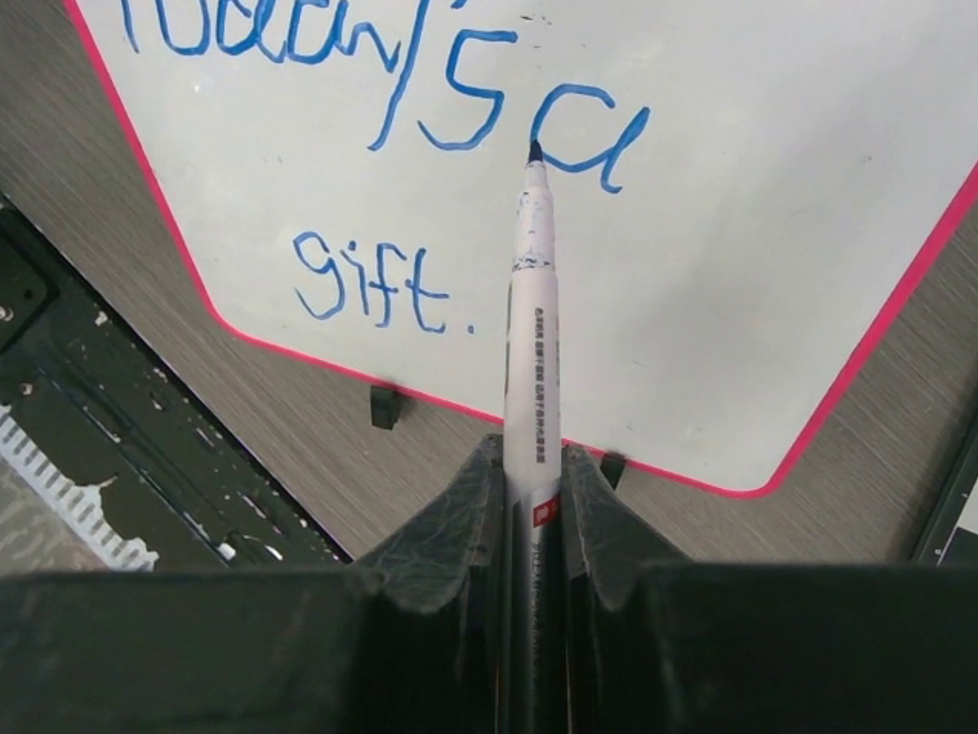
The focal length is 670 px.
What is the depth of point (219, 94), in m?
0.28
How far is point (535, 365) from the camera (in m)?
0.12
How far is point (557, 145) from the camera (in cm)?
24.6
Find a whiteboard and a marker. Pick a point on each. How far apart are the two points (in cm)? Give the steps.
Whiteboard: at (775, 133), depth ≈ 21.5 cm
Marker: at (522, 707), depth ≈ 9.4 cm
Difference across the image ≈ 14.7 cm
Depth difference = 21.5 − 9.4 = 12.1 cm
Total distance = √(difference across the image² + depth difference²) = √(14.7² + 12.1²) = 19.0 cm
